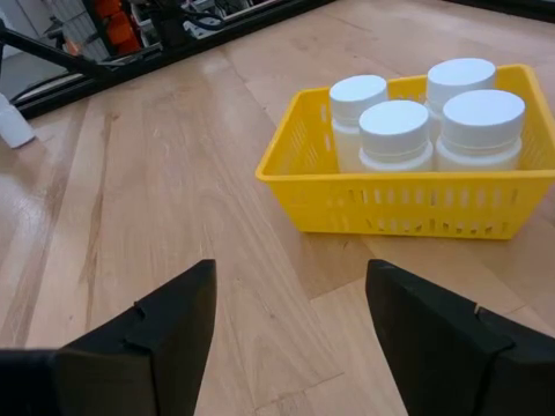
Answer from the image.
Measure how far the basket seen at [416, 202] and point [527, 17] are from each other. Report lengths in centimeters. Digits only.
36.0
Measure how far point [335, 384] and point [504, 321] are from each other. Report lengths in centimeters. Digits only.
13.0
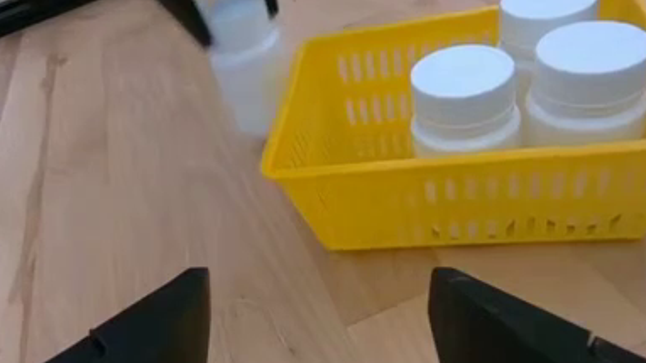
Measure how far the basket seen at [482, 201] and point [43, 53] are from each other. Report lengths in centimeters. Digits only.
49.9
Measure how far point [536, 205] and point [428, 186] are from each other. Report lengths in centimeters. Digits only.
4.0
